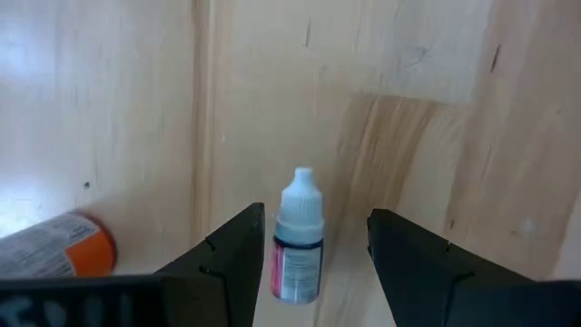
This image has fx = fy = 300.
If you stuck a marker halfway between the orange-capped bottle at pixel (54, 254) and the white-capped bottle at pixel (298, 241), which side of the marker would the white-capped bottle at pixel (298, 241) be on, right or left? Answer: right
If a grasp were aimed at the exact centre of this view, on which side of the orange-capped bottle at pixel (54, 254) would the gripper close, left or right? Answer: right
